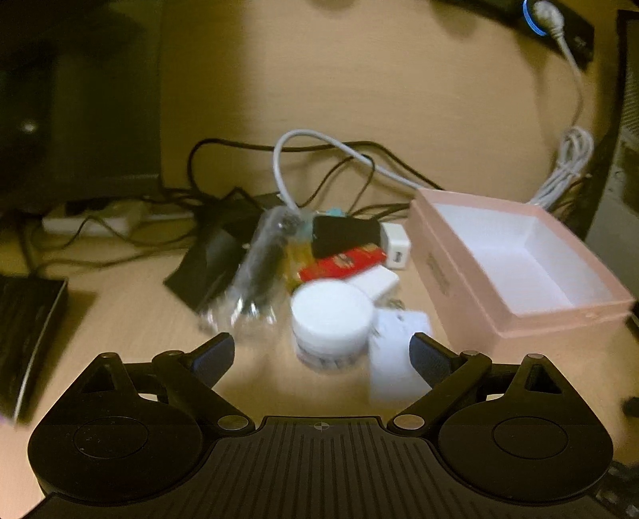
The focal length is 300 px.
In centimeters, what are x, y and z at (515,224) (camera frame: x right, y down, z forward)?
(25.3, -5.1, 32.6)

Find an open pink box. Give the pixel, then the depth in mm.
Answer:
[463, 288], 209 mm

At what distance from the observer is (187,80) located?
278 mm

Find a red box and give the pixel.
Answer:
(345, 262)

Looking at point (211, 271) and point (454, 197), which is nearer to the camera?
point (211, 271)

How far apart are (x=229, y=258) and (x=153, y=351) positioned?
9.7 centimetres

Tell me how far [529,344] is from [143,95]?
0.32m

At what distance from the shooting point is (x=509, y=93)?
285 millimetres

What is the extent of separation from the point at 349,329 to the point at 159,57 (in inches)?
9.16

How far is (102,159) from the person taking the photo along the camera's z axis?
184 millimetres

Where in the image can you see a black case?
(345, 236)

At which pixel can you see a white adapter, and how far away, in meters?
(396, 247), 0.275 meters

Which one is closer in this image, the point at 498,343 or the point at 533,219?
the point at 498,343

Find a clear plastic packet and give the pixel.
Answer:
(260,263)

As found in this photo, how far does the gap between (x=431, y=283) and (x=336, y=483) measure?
0.24 meters

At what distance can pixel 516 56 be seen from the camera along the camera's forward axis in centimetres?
25.2

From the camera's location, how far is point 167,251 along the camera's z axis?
0.975 feet

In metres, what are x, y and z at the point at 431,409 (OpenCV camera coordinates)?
(0.028, 0.036, 0.064)

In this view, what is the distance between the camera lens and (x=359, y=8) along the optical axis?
23.8cm

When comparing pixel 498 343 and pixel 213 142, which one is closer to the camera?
pixel 498 343

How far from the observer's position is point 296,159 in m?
0.34

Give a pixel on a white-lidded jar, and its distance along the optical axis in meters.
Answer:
(329, 321), 0.173 meters

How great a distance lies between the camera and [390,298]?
0.26m
